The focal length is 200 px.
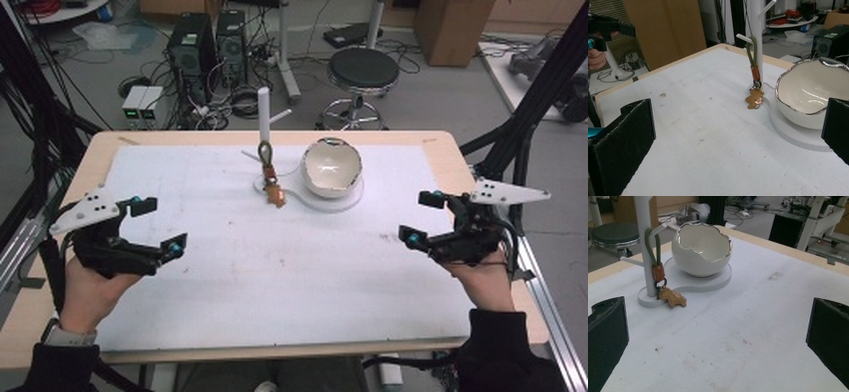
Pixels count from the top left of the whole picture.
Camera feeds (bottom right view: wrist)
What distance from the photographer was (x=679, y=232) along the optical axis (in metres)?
0.427

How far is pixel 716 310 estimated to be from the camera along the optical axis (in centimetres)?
39.5

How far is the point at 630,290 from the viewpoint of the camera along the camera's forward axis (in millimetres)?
416

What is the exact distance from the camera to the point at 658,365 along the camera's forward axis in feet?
0.932

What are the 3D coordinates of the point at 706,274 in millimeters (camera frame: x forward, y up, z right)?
(435, 42, -26)

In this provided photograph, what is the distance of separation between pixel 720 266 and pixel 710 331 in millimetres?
152

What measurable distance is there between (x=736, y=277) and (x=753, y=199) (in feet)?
12.246

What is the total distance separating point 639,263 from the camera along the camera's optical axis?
1.105ft

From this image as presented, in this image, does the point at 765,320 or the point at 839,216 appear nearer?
the point at 765,320

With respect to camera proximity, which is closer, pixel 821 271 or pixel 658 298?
pixel 658 298

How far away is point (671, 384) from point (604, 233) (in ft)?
3.796

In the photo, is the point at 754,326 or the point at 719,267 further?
the point at 719,267

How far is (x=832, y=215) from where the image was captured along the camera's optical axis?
223.1cm

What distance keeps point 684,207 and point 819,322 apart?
2.844 meters

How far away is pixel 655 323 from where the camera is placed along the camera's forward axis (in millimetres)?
348

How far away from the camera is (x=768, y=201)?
3.836 m

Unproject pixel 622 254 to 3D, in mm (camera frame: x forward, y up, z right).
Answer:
(1229, 255, -620)
